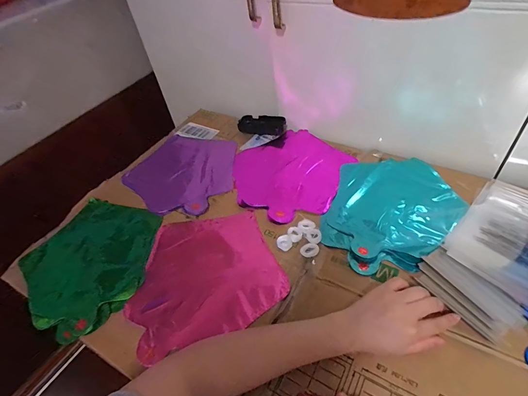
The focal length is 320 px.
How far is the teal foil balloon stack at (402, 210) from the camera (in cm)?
55.7
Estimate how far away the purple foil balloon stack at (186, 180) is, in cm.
68.7
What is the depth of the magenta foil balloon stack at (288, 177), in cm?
66.0
